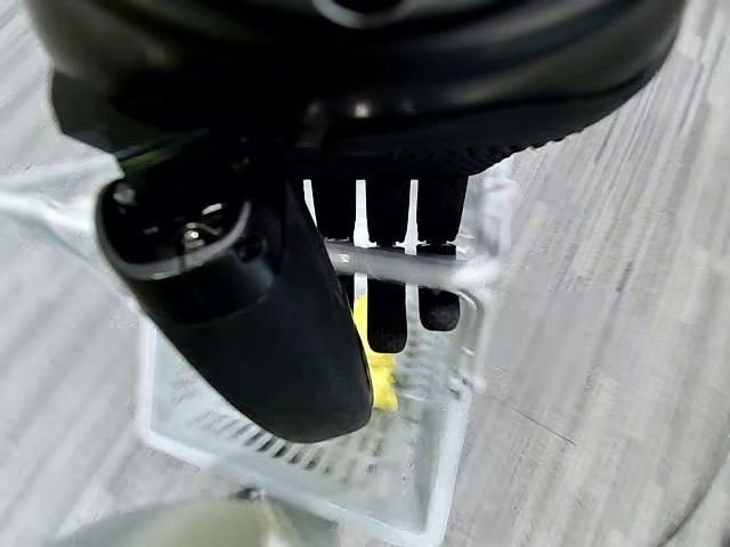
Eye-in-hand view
deeper of the point at column 576, row 225 and the point at column 589, row 482 ... the point at column 576, row 225
deeper of the point at column 359, row 347 and the point at column 648, row 170 ... the point at column 648, row 170
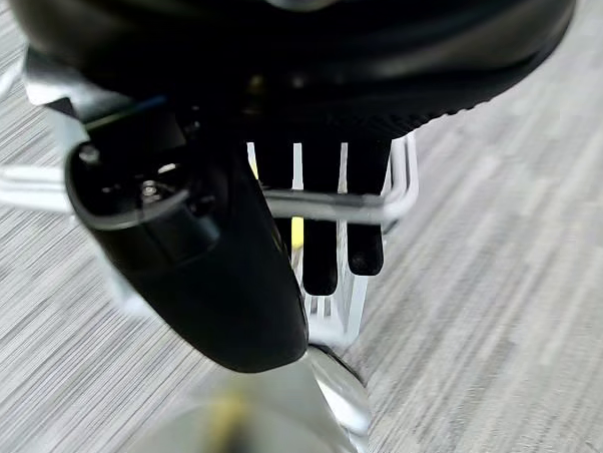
deeper of the point at column 9, row 56 and the point at column 95, row 302 ... the point at column 9, row 56
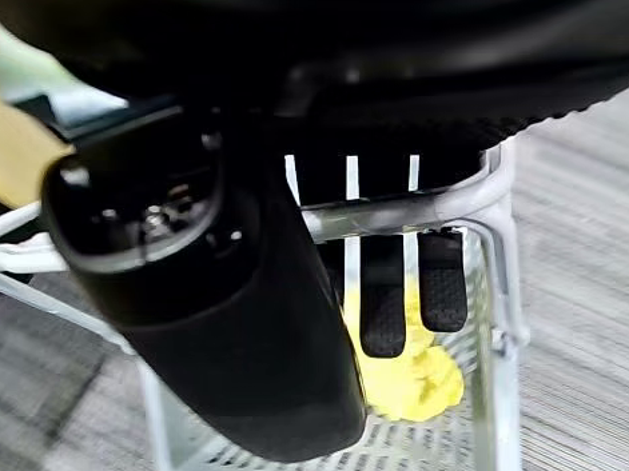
deeper of the point at column 574, row 195 and the point at column 395, row 350 ... the point at column 574, row 195
